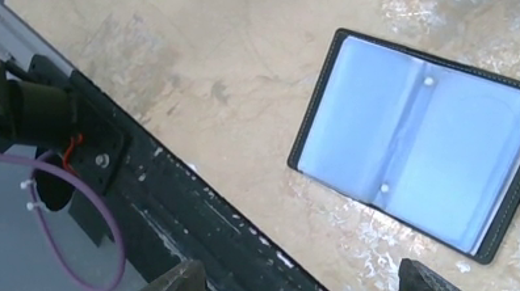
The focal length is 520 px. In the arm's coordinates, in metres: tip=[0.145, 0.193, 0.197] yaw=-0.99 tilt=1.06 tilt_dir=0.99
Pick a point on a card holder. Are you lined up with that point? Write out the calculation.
Card holder: pixel (431, 139)
Spot straight below the gripper: (485, 254)
Gap right in the picture ≈ -0.030 m
Gap up in the picture ≈ 0.069 m
Picture right, in the arm's axes = (cos(yaw), sin(yaw)) = (cos(-0.99), sin(-0.99)) = (0.549, -0.836)
Picture up, in the arm's axes = (-sin(yaw), cos(yaw)) = (0.836, 0.549)
Move = gap right · picture right + gap up · picture up = -0.030 · (0.549, -0.836) + 0.069 · (0.836, 0.549) = (0.041, 0.063) m
Goal = tip + move = (0.145, 0.193) + (0.041, 0.063) = (0.186, 0.256) m
Distance to move = √(0.041² + 0.063²) = 0.075 m
Lined up (within 0.02 m)? 0.075 ≥ 0.02, so no
